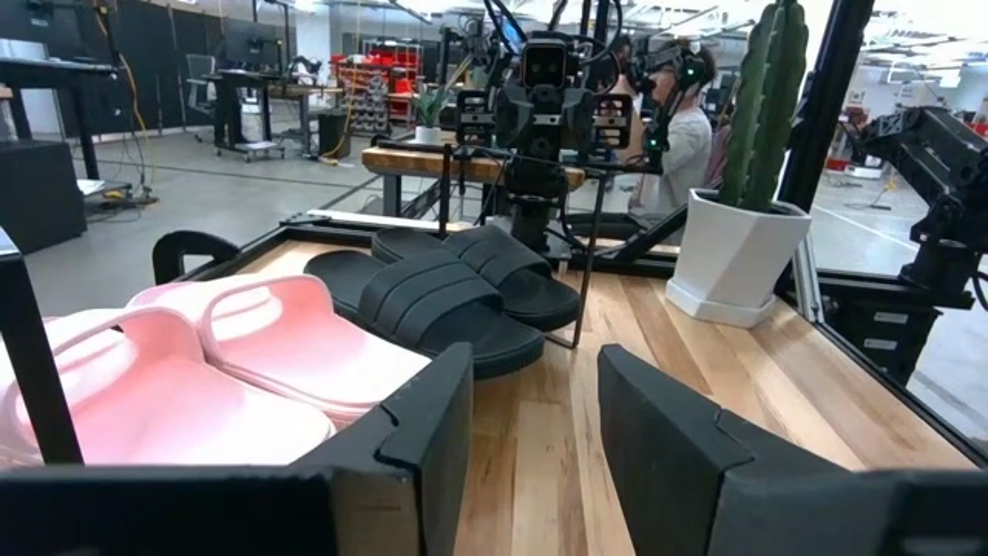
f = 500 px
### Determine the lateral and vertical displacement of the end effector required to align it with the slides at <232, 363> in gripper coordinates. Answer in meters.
Shift 0.166 m left and 0.089 m down.

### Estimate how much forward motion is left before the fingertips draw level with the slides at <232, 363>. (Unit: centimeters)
Approx. 16.2 cm.

